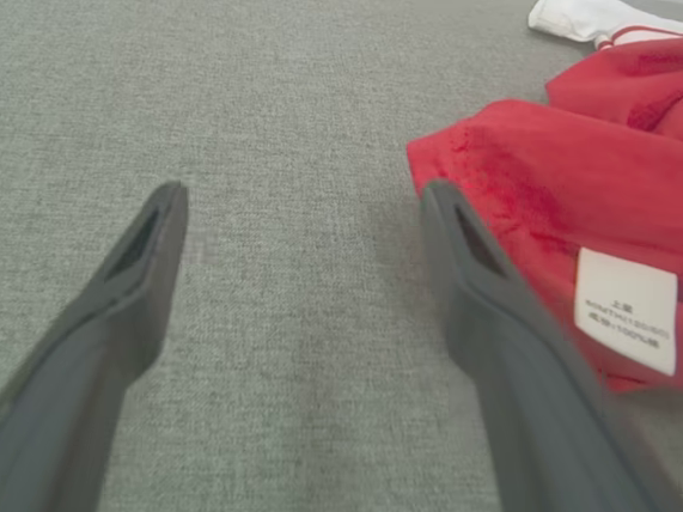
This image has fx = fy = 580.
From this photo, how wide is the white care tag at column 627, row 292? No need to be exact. approximately 27 millimeters
